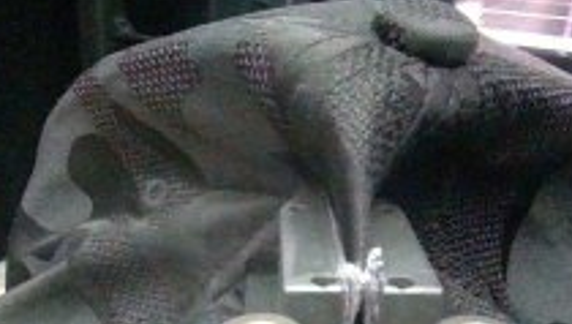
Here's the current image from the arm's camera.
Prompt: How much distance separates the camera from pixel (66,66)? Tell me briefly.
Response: From where the picture was taken, pixel (66,66) is about 155.0 centimetres away.

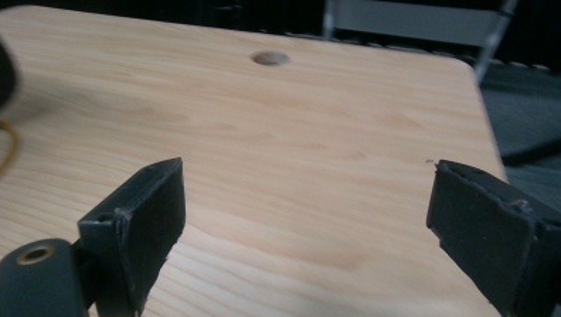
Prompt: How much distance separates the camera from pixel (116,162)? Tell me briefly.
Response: From where the picture was taken, pixel (116,162) is about 24.9 centimetres away.

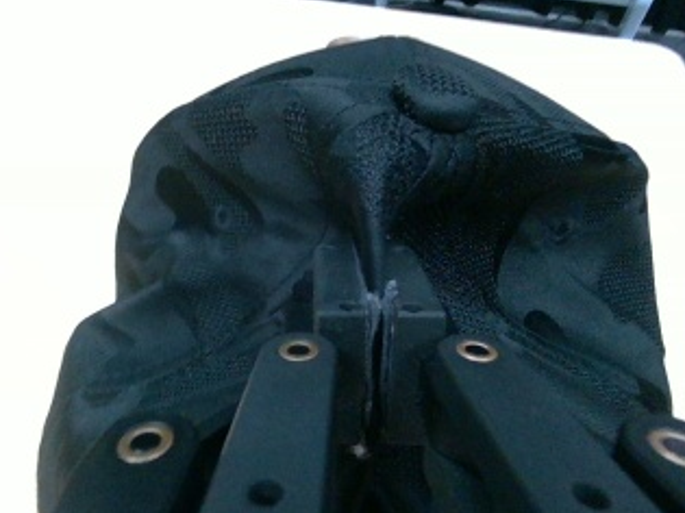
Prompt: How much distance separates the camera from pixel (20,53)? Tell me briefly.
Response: From where the picture was taken, pixel (20,53) is about 34.4 centimetres away.

